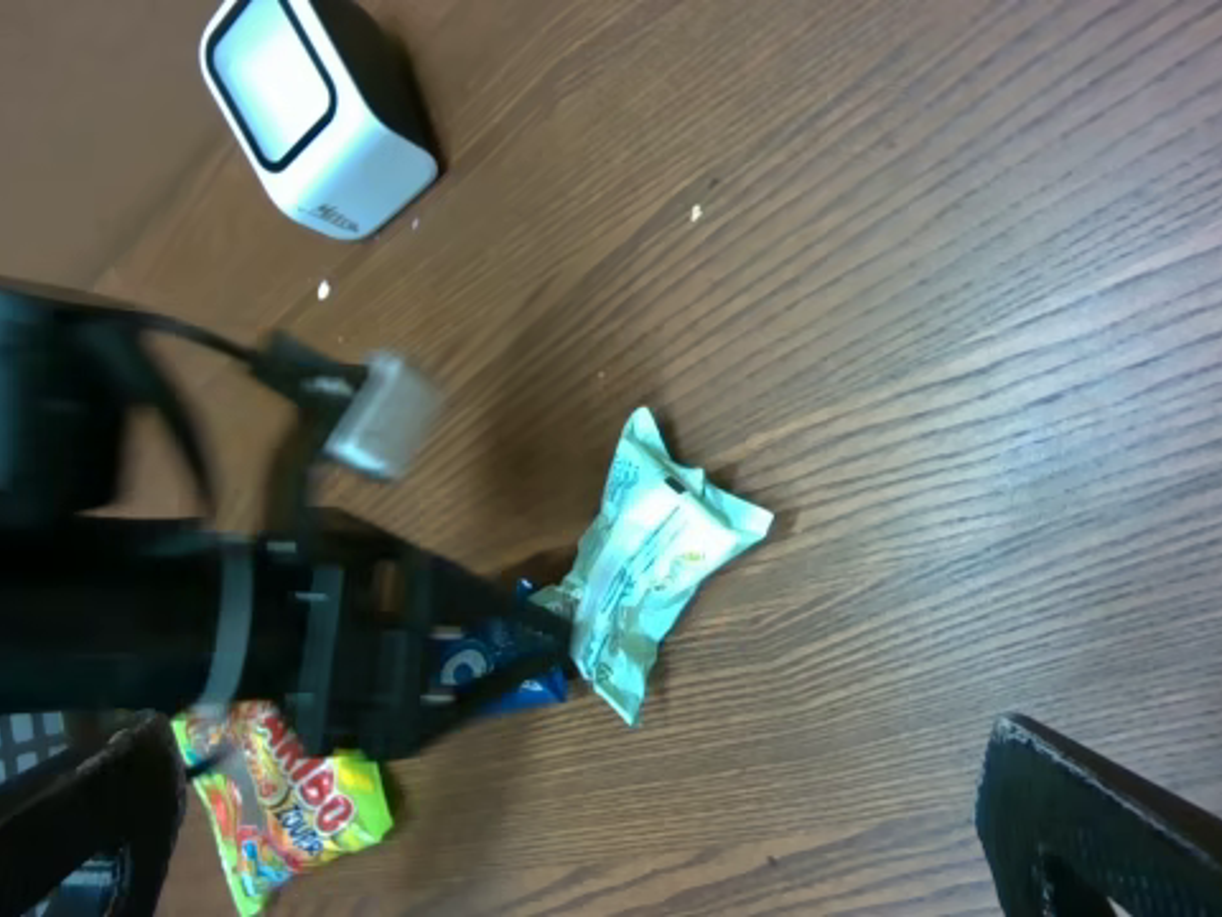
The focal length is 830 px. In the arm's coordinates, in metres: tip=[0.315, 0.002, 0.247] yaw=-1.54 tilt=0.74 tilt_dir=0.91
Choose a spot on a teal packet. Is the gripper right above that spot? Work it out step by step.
Teal packet: pixel (670, 531)
Spot straight below the gripper: (976, 558)
Gap right in the picture ≈ -0.109 m
Gap up in the picture ≈ 0.006 m
Picture right, in the arm's axes = (cos(yaw), sin(yaw)) = (cos(-1.54), sin(-1.54)) = (0.031, -1.000)
Picture up, in the arm's axes = (-sin(yaw), cos(yaw)) = (1.000, 0.031)
Move = gap right × picture right + gap up × picture up = -0.109 × (0.031, -1.000) + 0.006 × (1.000, 0.031) = (0.003, 0.109) m
Goal = tip + move = (0.315, 0.002) + (0.003, 0.109) = (0.318, 0.111) m
Length of the move = √(0.003² + 0.109²) = 0.109 m
Lined up (within 0.02 m)? 0.109 ≥ 0.02, so no
